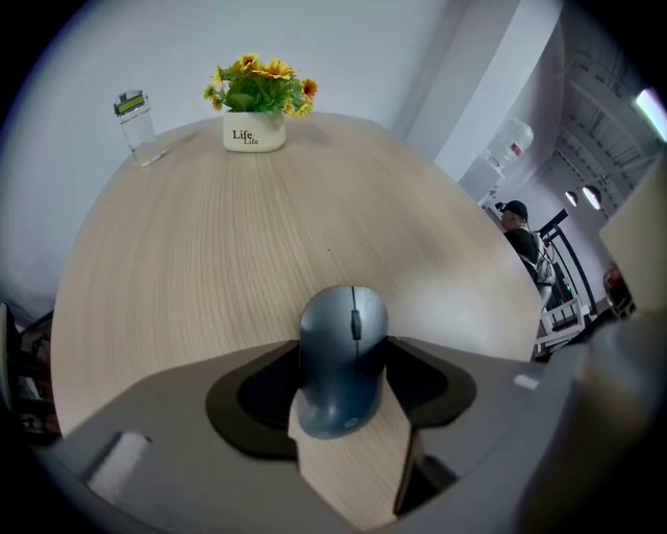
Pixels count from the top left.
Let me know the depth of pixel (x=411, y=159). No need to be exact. Roughly 15 inches
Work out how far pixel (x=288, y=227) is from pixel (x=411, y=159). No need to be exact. Roughly 18 inches
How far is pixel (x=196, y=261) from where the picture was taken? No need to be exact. Roughly 5 inches
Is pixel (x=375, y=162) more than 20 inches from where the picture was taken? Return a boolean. False
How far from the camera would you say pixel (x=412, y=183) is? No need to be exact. Roughly 12 inches
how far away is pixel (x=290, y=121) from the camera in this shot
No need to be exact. Roughly 15 inches
